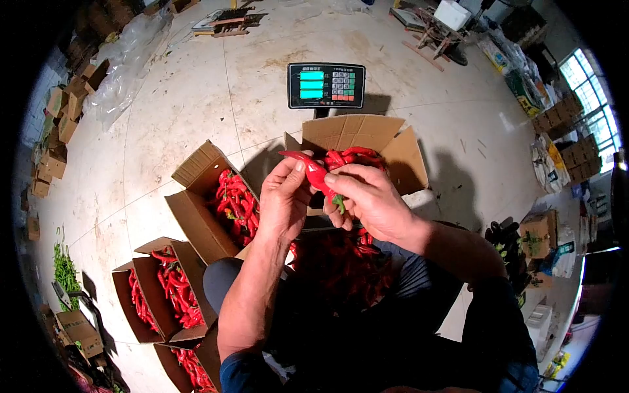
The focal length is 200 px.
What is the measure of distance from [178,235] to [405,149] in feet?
3.06

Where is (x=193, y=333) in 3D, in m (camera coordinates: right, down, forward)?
(-0.388, 0.414, 0.417)

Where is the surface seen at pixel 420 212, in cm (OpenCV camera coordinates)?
(46.5, 6.7, 85.5)

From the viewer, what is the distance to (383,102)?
3.005 ft

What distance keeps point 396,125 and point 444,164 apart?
0.56 m

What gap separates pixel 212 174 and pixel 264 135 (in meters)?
0.29

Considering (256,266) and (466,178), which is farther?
(466,178)

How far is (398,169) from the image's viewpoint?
0.58m

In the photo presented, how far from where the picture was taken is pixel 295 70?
496 millimetres

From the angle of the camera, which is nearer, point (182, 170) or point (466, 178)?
point (182, 170)

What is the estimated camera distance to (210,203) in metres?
0.65

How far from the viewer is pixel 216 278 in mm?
335

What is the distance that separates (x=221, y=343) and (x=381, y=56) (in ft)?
4.76

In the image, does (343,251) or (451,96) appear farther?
(451,96)

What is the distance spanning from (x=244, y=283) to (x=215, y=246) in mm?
301

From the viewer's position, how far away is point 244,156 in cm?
80.9

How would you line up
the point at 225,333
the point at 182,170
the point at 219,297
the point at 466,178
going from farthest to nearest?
the point at 466,178 → the point at 182,170 → the point at 219,297 → the point at 225,333

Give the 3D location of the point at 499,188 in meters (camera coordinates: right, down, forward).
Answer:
(1.145, -0.064, 0.900)

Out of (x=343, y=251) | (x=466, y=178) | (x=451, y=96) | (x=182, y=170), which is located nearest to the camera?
(x=182, y=170)

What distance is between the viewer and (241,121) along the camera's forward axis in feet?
2.75

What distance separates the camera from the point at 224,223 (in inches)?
25.10

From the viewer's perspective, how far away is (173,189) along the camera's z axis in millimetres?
763

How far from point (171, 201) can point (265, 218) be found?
1.431 ft
